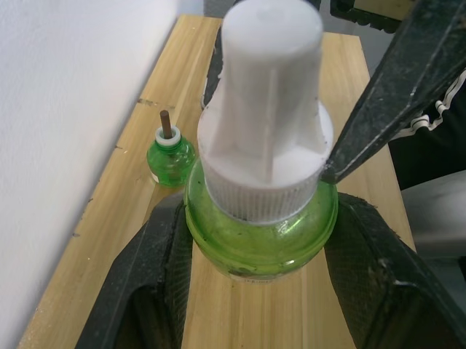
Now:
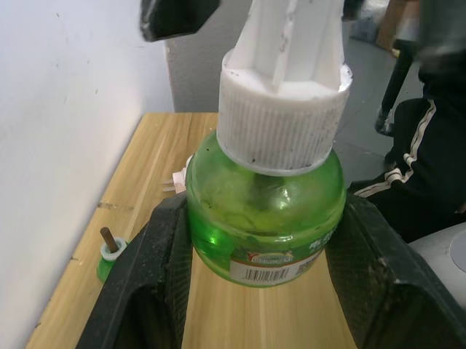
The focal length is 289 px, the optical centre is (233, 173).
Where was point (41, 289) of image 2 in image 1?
[91, 168]
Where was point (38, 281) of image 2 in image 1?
[89, 161]
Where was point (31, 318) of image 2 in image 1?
[83, 193]
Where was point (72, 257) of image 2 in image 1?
[116, 146]
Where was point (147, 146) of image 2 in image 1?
[185, 49]
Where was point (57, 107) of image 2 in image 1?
out of view
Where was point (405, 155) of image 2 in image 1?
[438, 103]
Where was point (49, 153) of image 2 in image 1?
[101, 31]
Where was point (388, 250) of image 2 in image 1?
on the gripper
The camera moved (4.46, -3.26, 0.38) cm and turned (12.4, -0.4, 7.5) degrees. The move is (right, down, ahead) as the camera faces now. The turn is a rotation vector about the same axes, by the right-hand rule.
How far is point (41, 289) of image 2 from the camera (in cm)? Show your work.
Match in image 1: (91, 168)
Lens distortion: small
Corrected for the turn = (91, 168) rotated by (-12.4, 0.4, -7.5) degrees = (94, 250)
Shift in x = 94 - 41 = 53 px
Pixels from centre = 94 - 233 = -139 px
Depth = (focal length * move right - pixels from centre * move ahead) / shift = (289 * 4.46 - (-139) * 0.38) / 53 = (1288.94 - (-52.82)) / 53 = 1341.76 / 53 = 25.3 cm
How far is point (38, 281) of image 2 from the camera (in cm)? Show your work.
Match in image 1: (89, 161)
Lens distortion: small
Corrected for the turn = (89, 161) rotated by (-12.4, 0.4, -7.5) degrees = (92, 243)
Shift in x = 92 - 38 = 54 px
Pixels from centre = 92 - 233 = -141 px
Depth = (focal length * move right - pixels from centre * move ahead) / shift = (289 * 4.46 - (-141) * 0.38) / 54 = (1288.94 - (-53.58)) / 54 = 1342.52 / 54 = 24.9 cm
